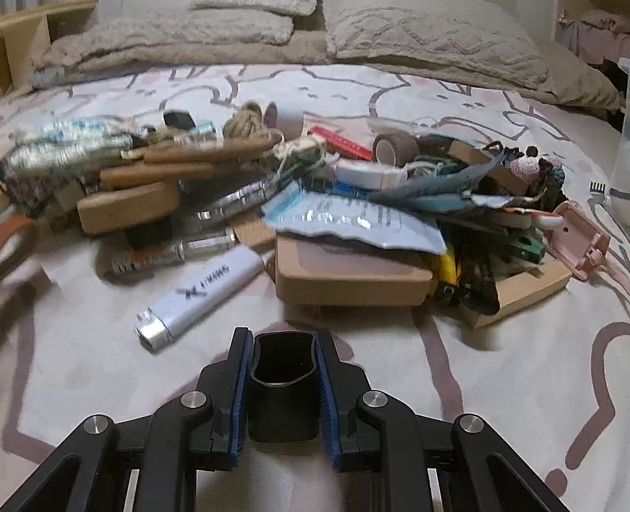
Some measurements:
Is the gap between the camera and the small black cup at 282,393 smaller than 0.07 meters?
A. Yes
B. No
B. No
Is the gap between the camera and the spot at pixel 157,137 smaller than 0.1 meters?
A. Yes
B. No
B. No
Is the gap between the camera and the spot at pixel 403,171 smaller than 0.46 meters?
A. Yes
B. No
A. Yes
